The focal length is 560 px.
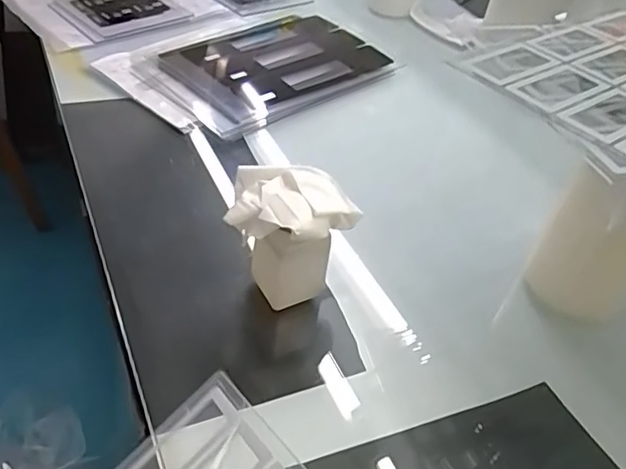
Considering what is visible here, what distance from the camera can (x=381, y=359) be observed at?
77.1cm

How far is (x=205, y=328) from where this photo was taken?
0.549m

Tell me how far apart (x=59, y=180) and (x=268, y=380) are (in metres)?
1.309

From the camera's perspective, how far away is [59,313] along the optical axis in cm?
161.3

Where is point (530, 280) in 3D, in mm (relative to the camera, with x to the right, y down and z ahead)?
(217, 46, 574)

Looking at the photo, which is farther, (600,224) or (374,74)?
(374,74)

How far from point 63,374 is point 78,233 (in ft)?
1.324

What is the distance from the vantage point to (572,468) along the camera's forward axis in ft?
2.273

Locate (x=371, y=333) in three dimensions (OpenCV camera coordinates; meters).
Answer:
(0.080, 0.136, 0.783)

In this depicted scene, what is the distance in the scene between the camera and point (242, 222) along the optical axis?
1.499 feet

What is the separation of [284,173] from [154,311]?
0.625ft

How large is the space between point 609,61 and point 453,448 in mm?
458

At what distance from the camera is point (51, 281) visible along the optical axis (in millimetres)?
1619

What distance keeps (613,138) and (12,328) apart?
162.4 centimetres

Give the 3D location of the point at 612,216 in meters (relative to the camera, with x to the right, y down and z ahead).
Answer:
(0.235, -0.014, 0.455)

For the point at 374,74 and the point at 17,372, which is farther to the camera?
the point at 17,372

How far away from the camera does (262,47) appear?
0.926 m

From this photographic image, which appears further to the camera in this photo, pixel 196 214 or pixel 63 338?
pixel 63 338

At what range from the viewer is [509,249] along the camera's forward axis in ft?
3.042

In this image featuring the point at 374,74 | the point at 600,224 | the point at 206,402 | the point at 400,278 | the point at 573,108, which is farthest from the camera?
the point at 400,278

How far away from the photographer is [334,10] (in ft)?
5.004

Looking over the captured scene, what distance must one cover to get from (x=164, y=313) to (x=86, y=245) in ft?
3.928

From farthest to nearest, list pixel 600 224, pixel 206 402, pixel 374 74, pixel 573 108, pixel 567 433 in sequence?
pixel 374 74, pixel 567 433, pixel 600 224, pixel 573 108, pixel 206 402
